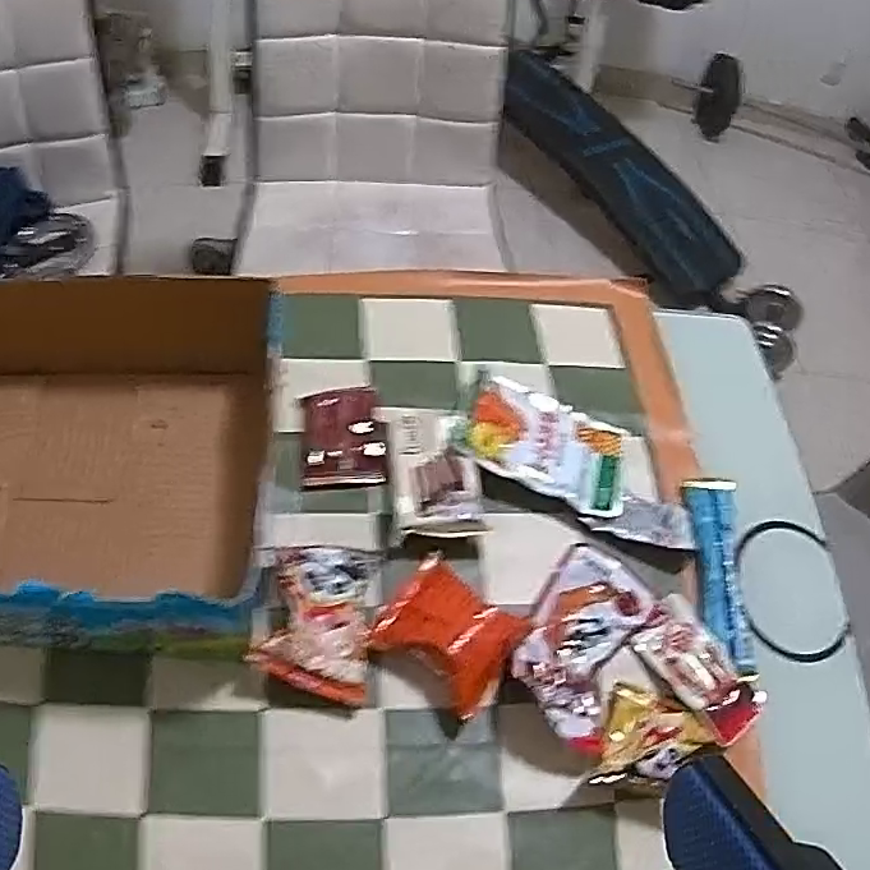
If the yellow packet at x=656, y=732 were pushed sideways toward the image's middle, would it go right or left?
left
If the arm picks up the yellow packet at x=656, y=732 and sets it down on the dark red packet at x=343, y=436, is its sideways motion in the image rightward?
no
